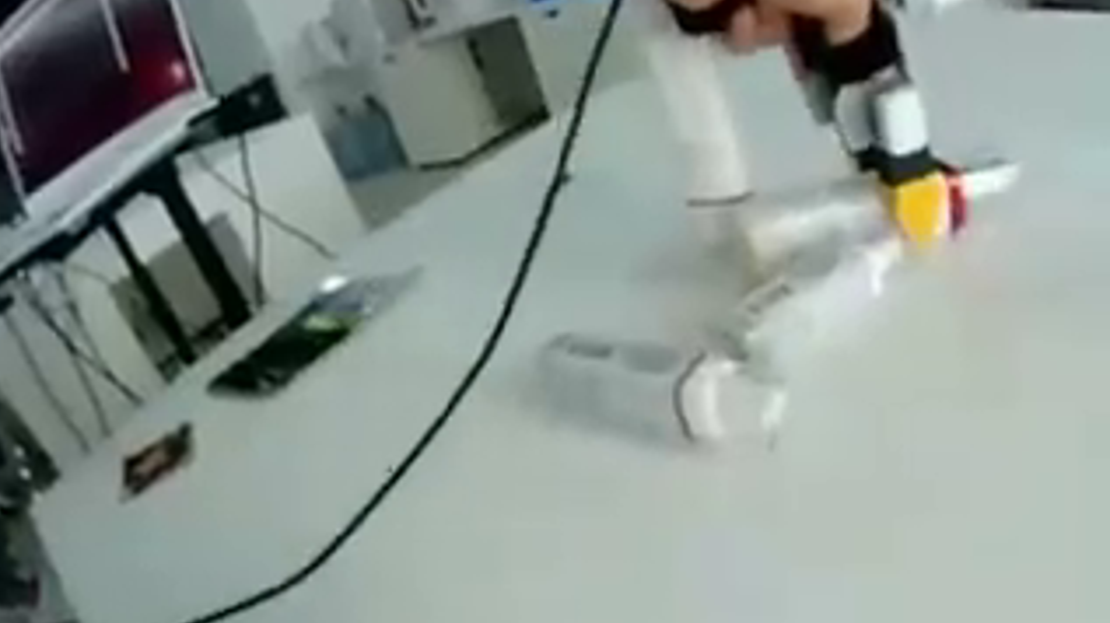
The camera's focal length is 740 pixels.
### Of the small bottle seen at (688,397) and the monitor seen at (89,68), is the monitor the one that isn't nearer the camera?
yes

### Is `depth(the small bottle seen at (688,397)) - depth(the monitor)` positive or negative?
negative

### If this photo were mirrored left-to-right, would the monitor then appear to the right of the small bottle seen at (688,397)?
yes

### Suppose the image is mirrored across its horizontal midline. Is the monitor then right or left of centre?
left

